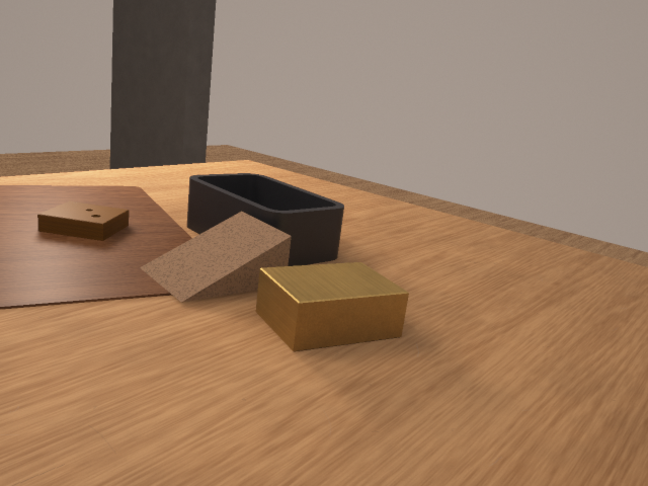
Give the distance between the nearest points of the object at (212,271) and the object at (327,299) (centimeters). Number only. 3
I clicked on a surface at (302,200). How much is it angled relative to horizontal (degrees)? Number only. 90
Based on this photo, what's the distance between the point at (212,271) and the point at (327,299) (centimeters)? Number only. 12
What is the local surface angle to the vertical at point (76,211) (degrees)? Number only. 90
